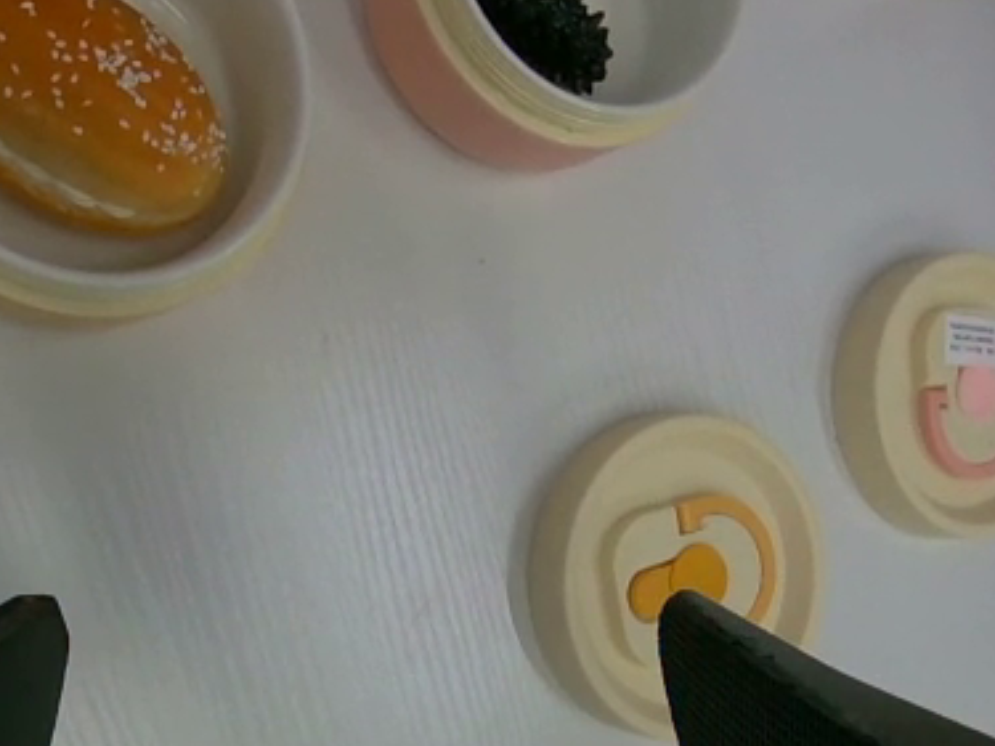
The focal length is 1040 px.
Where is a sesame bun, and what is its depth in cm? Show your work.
Pixel: (51, 80)
Endpoints: (9, 187), (120, 0)
Size in pixels = √((120 − 9)² + (187 − 0)²) = 217 px
Real size ≈ 5.3 cm
Depth = focal length × real size / size in pixels = 1040 × 5.3 / 217 = 25.4 cm
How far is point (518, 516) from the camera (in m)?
0.351
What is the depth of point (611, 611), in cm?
34.9
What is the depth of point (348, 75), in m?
0.328
